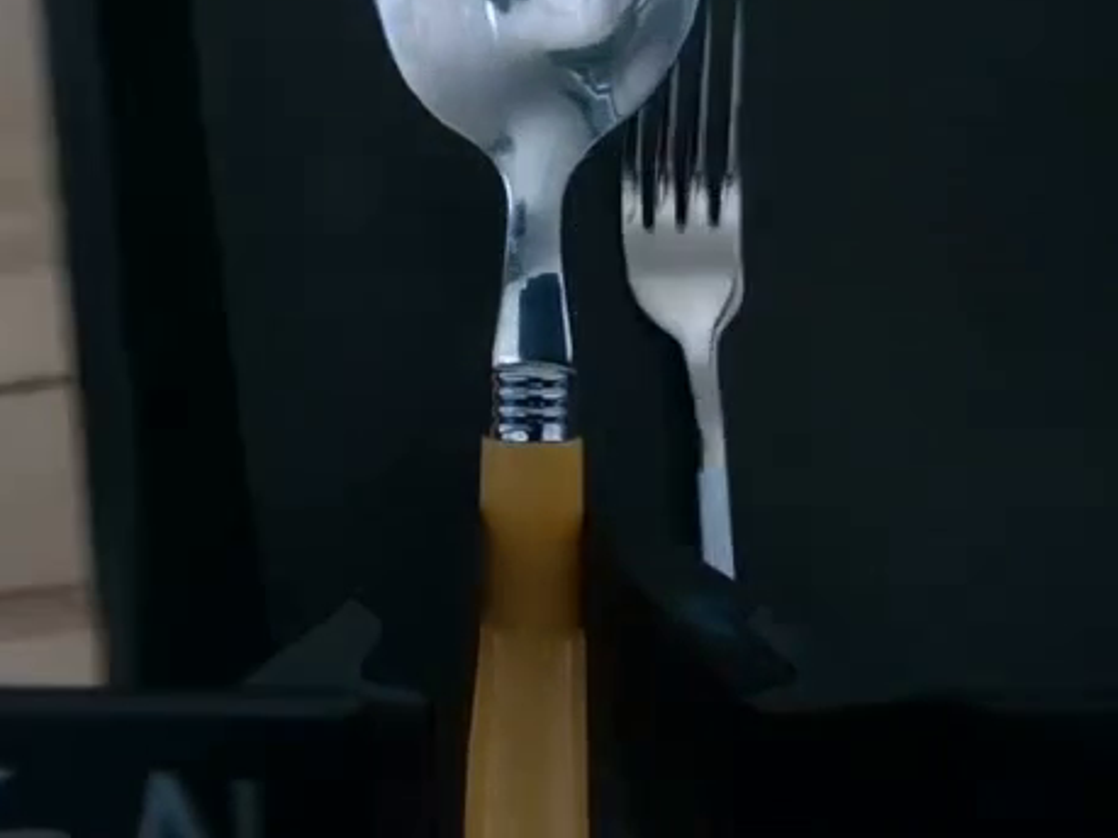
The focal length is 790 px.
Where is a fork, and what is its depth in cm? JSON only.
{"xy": [680, 218], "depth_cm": 15.1}
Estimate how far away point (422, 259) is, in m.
0.150
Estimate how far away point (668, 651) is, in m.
0.071
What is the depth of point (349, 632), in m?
0.067
